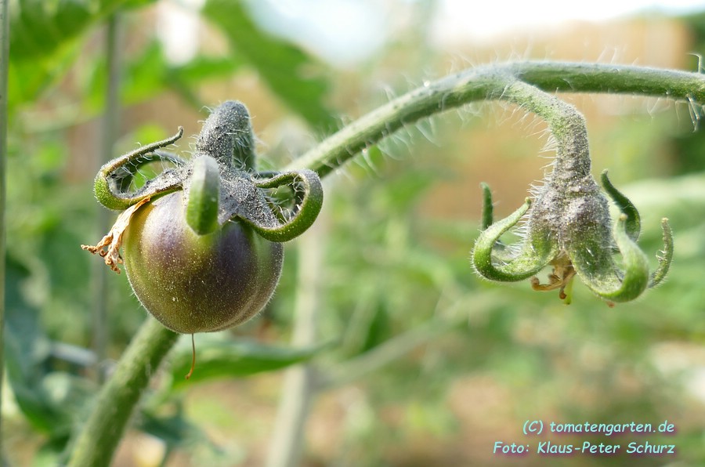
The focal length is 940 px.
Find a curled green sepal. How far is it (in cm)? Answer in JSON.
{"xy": [127, 170], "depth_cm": 7.4}
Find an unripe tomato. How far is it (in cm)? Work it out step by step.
Pixel: (198, 268)
Opposite edges: (124, 243), (270, 295)
Apparent size = √((270 − 124)² + (295 − 243)²) = 155 px
Actual size ≈ 1.2 cm
Depth = focal length × actual size / apparent size = 940 × 1.2 / 155 = 7.3 cm
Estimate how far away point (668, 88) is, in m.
0.075
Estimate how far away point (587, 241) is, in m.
0.072
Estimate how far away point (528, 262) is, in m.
0.073
